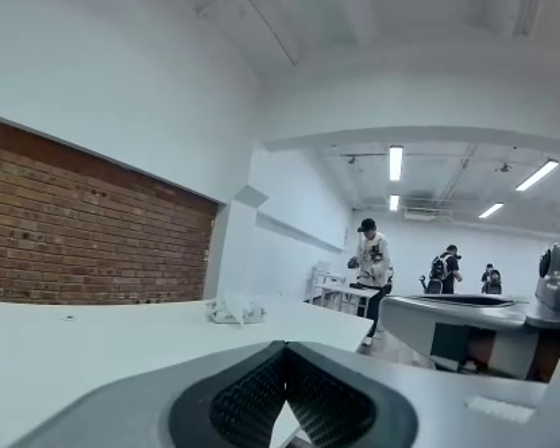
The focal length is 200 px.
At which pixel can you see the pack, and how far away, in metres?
(239, 309), 0.577 metres

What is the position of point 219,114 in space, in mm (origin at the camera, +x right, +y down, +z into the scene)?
(-561, -1038, 1769)

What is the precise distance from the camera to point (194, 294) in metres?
1.826

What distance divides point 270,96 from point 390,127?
1.369 m

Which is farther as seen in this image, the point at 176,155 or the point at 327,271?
the point at 327,271

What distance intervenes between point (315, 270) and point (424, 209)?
3.749 metres

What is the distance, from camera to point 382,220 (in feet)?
19.183

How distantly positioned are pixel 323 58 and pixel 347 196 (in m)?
4.303

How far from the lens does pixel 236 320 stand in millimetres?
570

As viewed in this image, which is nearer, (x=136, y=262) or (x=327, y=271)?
(x=136, y=262)

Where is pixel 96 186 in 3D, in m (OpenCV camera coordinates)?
(-1.208, -0.274, 1.078)

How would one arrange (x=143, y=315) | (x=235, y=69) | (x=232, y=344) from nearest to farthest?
(x=232, y=344), (x=143, y=315), (x=235, y=69)

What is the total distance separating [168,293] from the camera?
1571 millimetres

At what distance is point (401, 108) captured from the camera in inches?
55.00

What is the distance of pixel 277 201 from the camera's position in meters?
2.802

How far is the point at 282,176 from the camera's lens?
2872 millimetres

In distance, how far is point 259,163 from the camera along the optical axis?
6.698 feet

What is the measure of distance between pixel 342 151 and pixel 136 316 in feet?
12.608
